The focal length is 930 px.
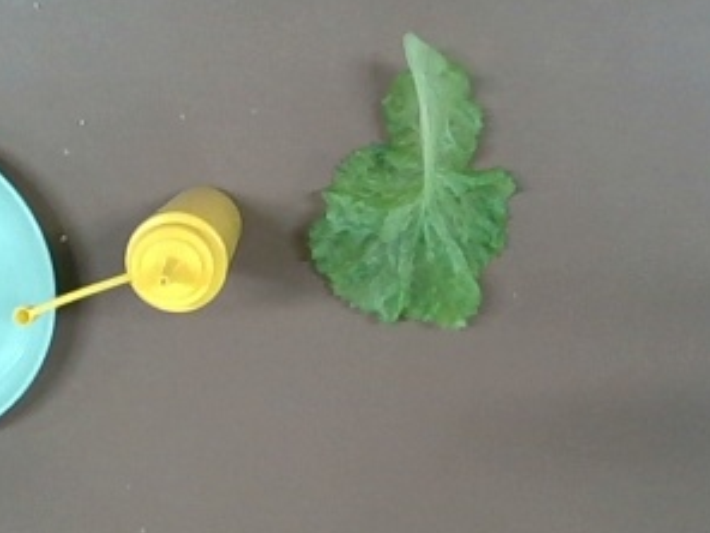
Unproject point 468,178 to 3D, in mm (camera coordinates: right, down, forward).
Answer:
(67, -52, 553)

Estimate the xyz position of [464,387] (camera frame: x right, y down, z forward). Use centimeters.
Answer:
(6.9, 7.7, 59.0)

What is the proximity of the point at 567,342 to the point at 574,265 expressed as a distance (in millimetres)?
49

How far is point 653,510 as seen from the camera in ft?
1.990

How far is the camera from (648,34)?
55.1cm

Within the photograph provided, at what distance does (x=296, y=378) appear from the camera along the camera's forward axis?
588 millimetres

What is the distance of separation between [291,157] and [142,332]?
0.475 ft

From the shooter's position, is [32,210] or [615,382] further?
[615,382]

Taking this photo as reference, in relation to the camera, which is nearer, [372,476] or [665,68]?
[665,68]

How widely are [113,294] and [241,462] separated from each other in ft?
0.444

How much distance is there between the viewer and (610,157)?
1.853 ft

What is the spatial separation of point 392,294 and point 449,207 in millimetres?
63

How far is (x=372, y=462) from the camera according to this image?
59.8cm

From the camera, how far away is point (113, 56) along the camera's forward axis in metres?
0.549

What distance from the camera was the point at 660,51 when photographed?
55.4 cm

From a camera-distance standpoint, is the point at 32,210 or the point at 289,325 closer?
the point at 32,210

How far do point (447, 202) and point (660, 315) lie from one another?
155 millimetres

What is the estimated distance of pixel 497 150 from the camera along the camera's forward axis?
56.3cm

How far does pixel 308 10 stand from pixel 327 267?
6.00 inches

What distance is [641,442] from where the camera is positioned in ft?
1.961

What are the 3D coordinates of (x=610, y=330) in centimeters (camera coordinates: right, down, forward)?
(15.9, 4.0, 58.4)
